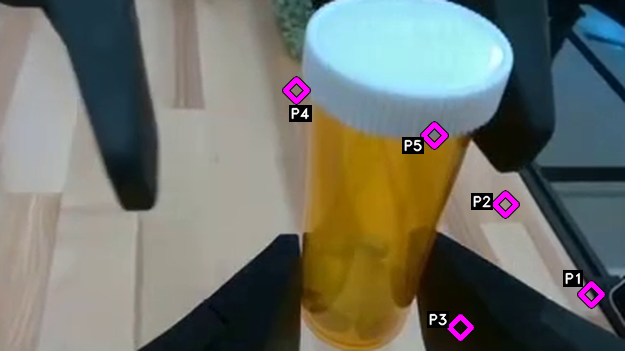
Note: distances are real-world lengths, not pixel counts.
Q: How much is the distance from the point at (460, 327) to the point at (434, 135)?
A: 3.2 centimeters
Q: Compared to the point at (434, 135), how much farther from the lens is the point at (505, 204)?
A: 32.5 centimeters
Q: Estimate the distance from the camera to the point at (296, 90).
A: 44.0 centimeters
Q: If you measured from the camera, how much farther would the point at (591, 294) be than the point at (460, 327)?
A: 26.6 centimeters
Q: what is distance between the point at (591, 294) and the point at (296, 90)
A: 25.7 centimeters
